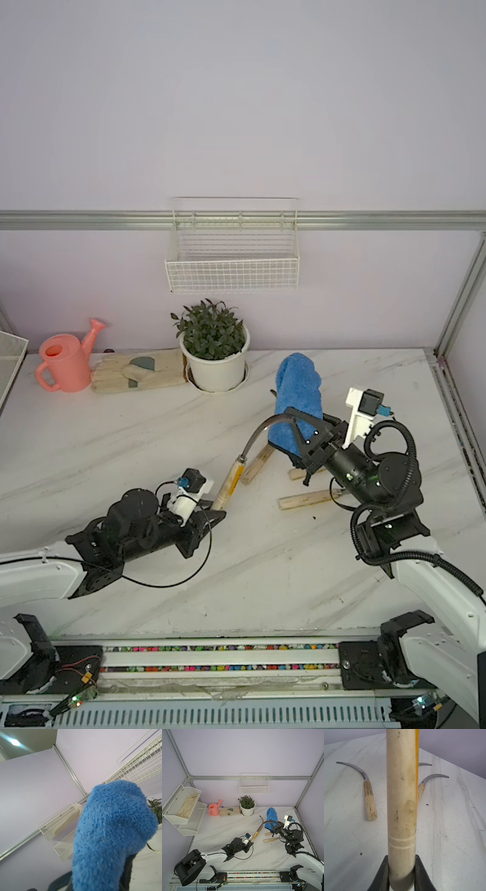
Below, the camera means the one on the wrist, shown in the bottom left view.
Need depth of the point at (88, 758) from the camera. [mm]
657 millimeters.
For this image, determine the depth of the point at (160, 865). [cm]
33.1 centimeters.
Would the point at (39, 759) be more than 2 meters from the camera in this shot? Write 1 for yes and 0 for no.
0
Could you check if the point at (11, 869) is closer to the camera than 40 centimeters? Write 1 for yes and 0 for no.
0
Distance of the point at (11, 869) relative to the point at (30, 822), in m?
0.281 meters.
